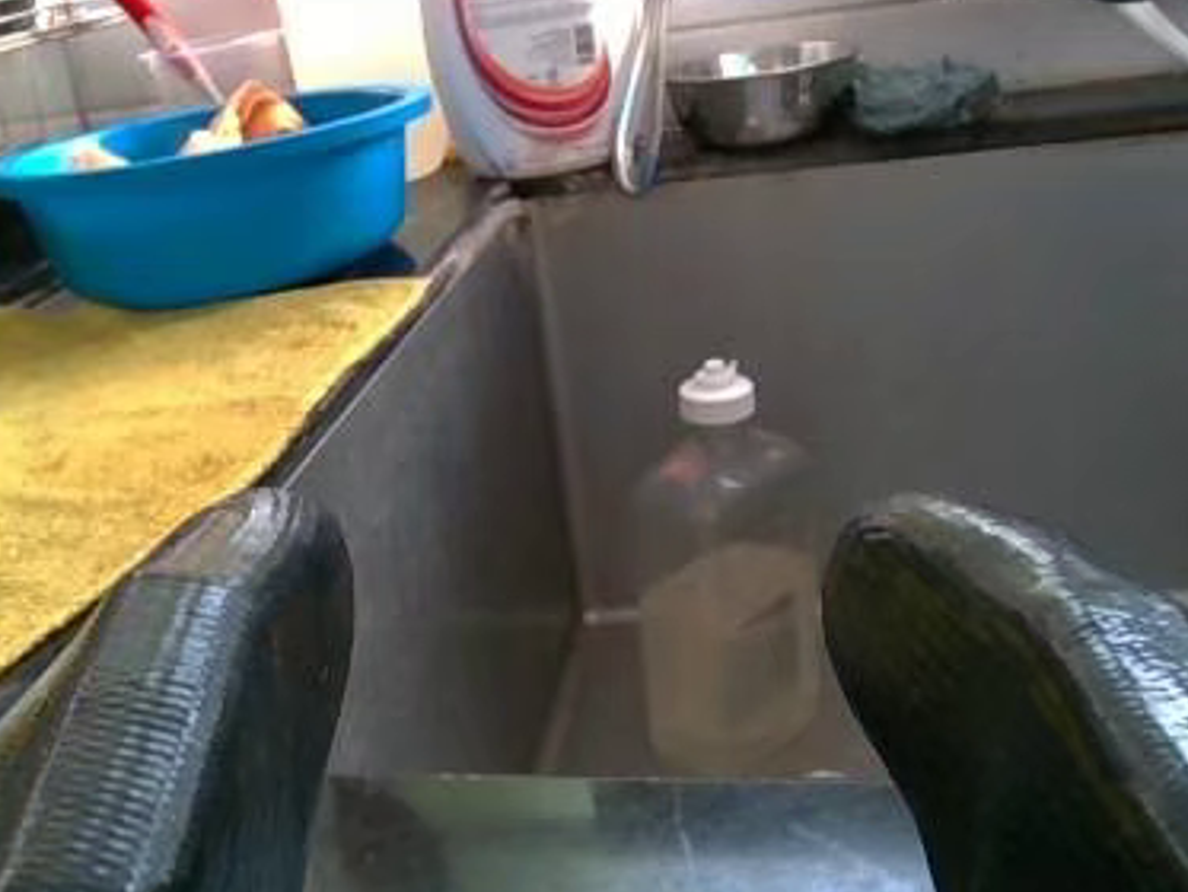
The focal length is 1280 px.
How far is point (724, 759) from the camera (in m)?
0.511
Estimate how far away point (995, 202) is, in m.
0.516
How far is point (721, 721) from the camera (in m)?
0.507
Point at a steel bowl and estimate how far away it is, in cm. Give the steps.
Pixel: (750, 97)
Opposite edges: (675, 109), (848, 83)
Span in the image = √((848 - 675)² + (109 - 83)²) = 175 px
Real span ≈ 7.2 cm
Depth = focal length × real span / span in the image = 1280 × 7.2 / 175 = 52.7 cm
